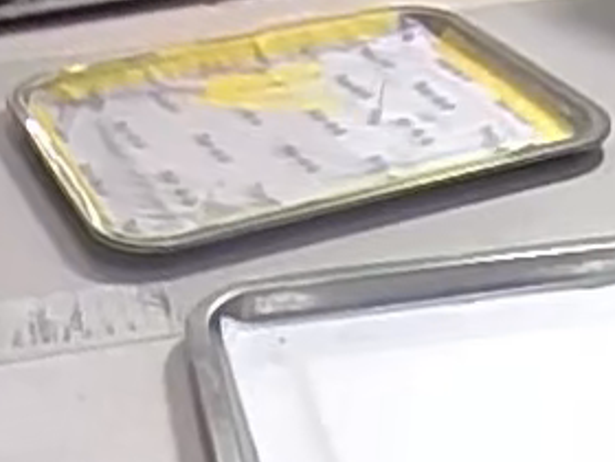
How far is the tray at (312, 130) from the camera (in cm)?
90.3
